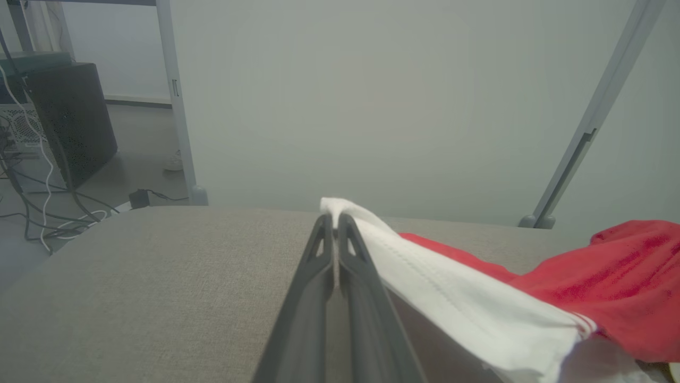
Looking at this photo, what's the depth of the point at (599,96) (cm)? 59.4 centimeters
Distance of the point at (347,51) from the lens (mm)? 544 millimeters
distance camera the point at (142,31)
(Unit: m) 2.018 meters
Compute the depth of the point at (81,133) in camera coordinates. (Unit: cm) 109.3 centimeters
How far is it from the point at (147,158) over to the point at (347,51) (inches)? 55.8 inches
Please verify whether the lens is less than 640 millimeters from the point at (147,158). no
